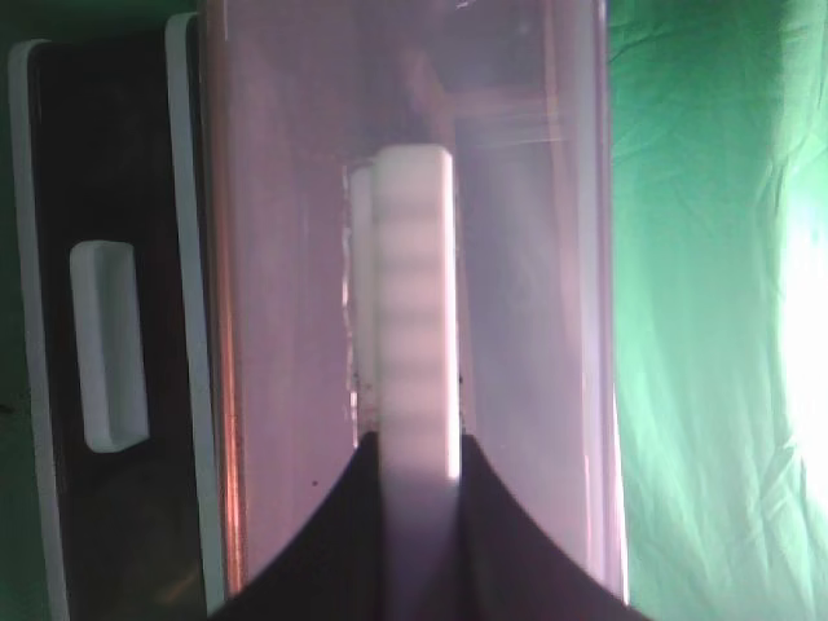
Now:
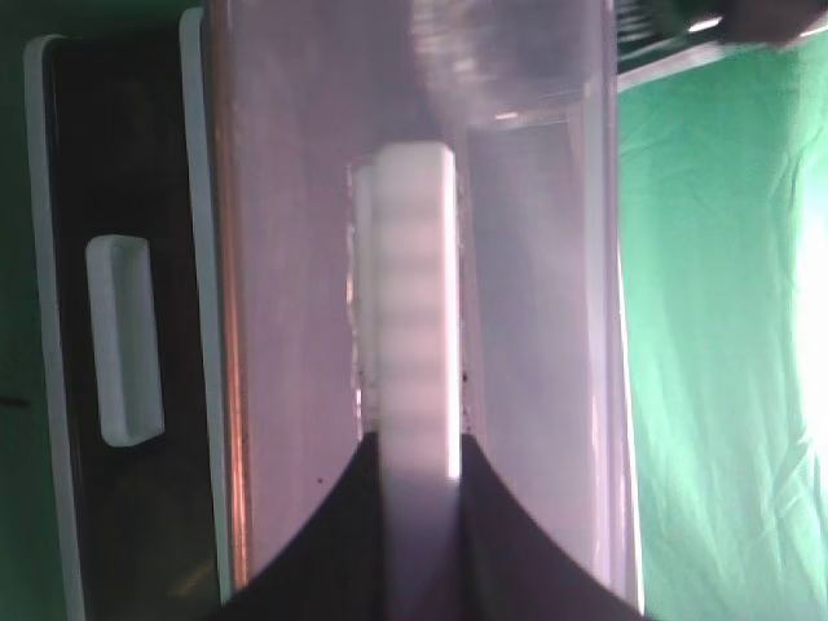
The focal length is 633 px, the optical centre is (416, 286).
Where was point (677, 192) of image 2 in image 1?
[664, 198]
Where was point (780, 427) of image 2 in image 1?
[766, 432]
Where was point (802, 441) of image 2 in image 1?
[788, 446]
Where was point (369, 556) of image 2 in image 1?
on the gripper
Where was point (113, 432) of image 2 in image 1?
[97, 438]
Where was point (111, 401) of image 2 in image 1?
[96, 409]
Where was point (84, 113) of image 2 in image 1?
[70, 118]
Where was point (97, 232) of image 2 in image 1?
[82, 238]
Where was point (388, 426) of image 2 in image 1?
moved
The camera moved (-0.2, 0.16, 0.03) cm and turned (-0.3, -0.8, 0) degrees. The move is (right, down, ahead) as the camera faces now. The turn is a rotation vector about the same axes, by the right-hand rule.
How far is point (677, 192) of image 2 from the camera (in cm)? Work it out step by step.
In image 1: (664, 198)
Lens distortion: small
Without the rotation = (664, 198) rotated by (0.3, 0.8, 0) degrees = (674, 194)
Parallax in x = 674 − 677 = -3 px, too small to triangulate
Depth ≈ 49.2 cm
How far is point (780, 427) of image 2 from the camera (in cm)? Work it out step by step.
In image 1: (766, 432)
Lens distortion: small
Without the rotation = (766, 432) rotated by (0.3, 0.8, 0) degrees = (777, 430)
Parallax in x = 777 − 780 = -3 px, too small to triangulate
Depth ≈ 47.6 cm
